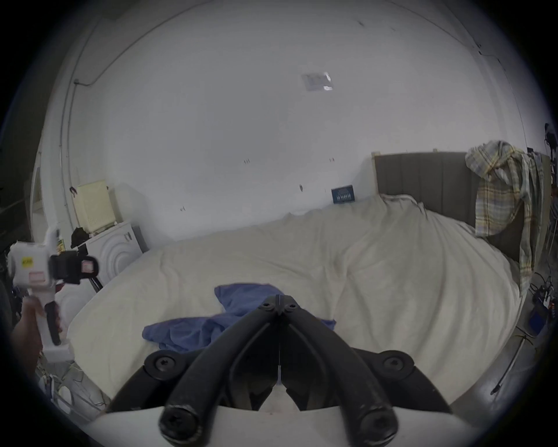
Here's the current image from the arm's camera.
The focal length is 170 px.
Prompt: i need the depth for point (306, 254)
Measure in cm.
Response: 60.4 cm

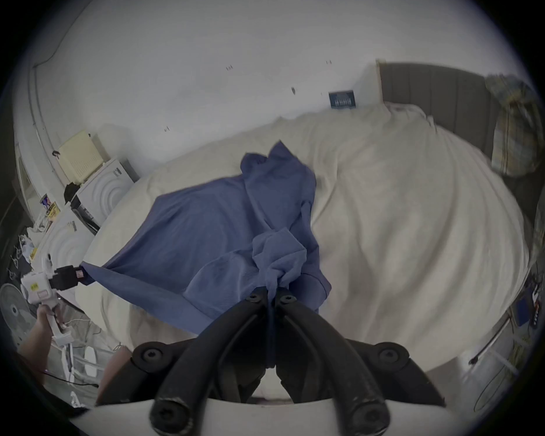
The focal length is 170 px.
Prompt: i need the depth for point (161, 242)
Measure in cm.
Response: 37.5 cm

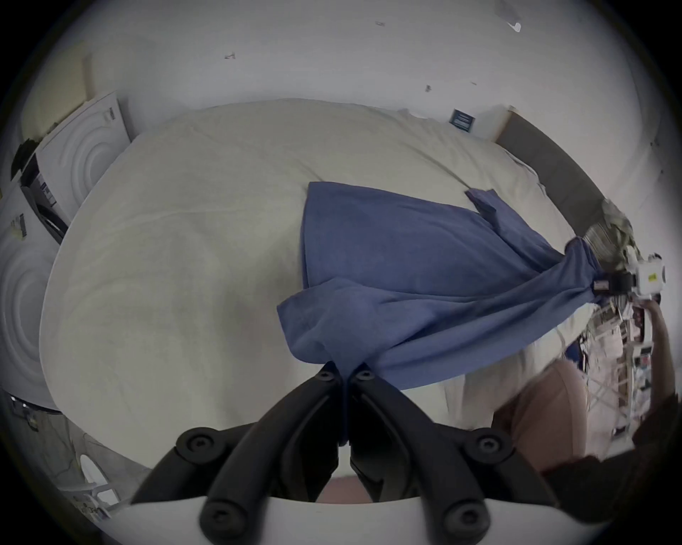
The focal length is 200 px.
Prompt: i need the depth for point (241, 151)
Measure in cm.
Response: 37.8 cm

